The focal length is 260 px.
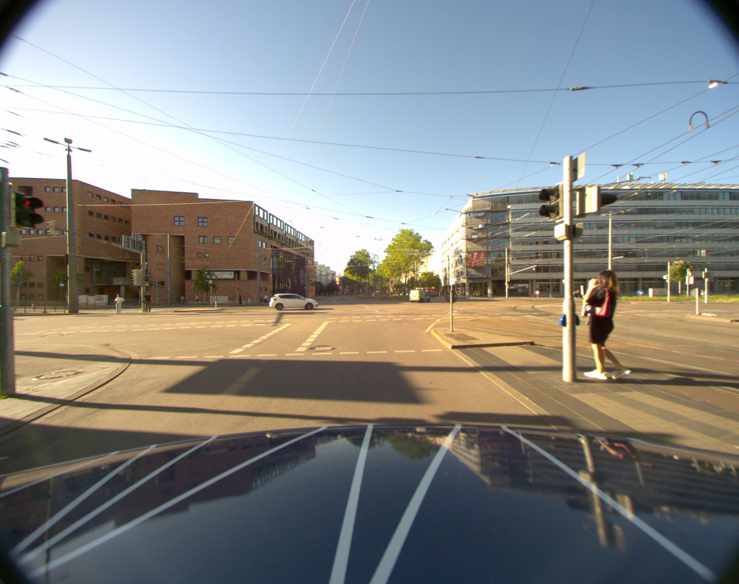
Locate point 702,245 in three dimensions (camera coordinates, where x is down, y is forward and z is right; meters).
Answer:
(-11.40, 60.21, 76.94)

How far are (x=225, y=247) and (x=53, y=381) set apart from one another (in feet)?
169

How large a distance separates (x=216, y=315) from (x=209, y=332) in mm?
8390

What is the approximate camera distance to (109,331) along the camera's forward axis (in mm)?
12591

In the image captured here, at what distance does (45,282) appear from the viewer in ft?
142

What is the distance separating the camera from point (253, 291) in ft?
170

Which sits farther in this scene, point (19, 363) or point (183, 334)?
point (183, 334)

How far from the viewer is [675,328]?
10325mm

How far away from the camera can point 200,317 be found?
59.6 feet

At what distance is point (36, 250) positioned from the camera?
4315cm

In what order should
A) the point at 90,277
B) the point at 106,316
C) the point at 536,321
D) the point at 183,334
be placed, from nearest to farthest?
the point at 183,334 → the point at 536,321 → the point at 106,316 → the point at 90,277

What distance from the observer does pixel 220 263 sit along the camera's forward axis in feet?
168

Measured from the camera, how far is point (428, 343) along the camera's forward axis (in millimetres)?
8057

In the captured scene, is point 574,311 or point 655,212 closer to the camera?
point 574,311

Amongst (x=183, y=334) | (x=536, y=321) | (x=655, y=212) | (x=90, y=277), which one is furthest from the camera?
(x=655, y=212)

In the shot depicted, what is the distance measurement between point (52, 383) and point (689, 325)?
69.5 feet

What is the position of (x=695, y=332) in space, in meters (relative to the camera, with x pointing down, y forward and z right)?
(1.37, 9.46, 11.83)

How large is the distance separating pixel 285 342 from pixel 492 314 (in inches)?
565

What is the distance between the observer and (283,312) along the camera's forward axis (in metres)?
20.8

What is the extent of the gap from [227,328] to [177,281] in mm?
48426

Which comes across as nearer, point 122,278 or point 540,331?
point 540,331

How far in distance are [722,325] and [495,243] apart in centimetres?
5675

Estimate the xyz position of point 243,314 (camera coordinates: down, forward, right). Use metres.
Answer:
(1.51, 20.00, -9.79)
